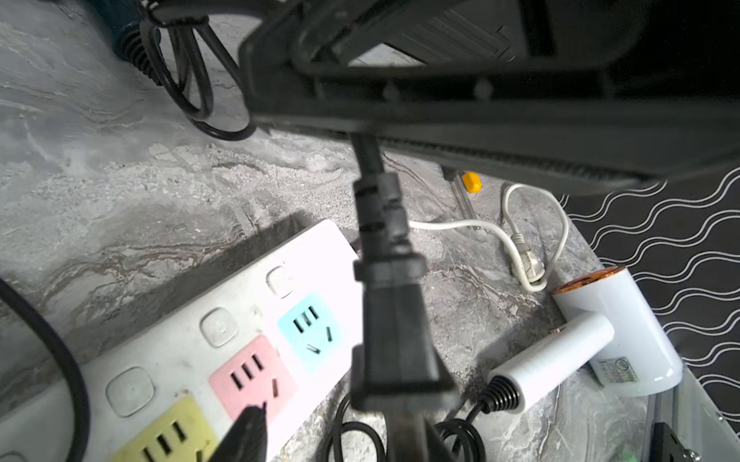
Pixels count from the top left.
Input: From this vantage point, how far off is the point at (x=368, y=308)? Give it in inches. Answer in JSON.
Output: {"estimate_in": 2.7}
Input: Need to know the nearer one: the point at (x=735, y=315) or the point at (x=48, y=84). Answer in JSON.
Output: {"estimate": "point at (x=48, y=84)"}
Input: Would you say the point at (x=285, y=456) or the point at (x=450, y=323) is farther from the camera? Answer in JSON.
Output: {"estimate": "point at (x=450, y=323)"}
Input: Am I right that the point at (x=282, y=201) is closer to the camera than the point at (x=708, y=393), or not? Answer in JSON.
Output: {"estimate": true}
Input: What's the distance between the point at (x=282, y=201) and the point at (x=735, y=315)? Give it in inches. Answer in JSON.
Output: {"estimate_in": 26.4}
